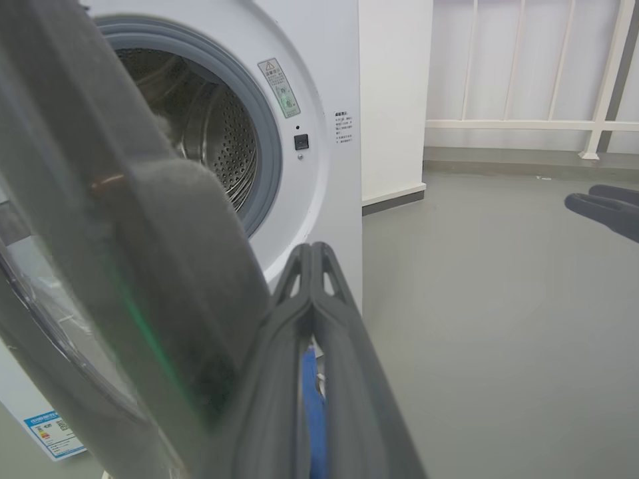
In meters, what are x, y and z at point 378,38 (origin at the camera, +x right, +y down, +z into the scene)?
(0.195, -0.670, 1.058)

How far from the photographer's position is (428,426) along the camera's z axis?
22.85 inches

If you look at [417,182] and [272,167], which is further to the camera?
[417,182]

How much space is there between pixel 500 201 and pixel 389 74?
69.7 cm

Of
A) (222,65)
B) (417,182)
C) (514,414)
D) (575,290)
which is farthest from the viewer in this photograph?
(417,182)

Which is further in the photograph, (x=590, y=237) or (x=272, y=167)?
(x=590, y=237)

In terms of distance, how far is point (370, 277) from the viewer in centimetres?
96.5

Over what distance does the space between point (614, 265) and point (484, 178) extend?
2.499ft

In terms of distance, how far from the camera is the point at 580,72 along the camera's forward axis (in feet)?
4.597

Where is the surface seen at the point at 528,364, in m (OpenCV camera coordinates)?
(0.434, 0.263, 0.668)

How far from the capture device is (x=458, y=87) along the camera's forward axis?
65.96 inches

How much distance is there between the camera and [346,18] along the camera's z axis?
1.408 ft

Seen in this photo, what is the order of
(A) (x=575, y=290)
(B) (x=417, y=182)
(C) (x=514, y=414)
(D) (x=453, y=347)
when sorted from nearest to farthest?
(C) (x=514, y=414), (D) (x=453, y=347), (A) (x=575, y=290), (B) (x=417, y=182)

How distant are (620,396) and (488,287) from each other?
1.185 ft

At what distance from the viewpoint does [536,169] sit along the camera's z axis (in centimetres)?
156.4

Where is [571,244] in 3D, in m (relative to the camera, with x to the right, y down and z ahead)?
(0.821, 0.017, 1.031)

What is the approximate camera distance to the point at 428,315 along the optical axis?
818 millimetres

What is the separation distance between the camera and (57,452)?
21.63 inches

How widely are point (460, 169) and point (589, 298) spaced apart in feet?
3.322

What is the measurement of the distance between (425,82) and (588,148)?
1.004m

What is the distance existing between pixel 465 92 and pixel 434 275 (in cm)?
121.6

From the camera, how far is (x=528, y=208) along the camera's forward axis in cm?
126.5

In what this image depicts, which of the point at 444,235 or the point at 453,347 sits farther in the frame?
the point at 444,235
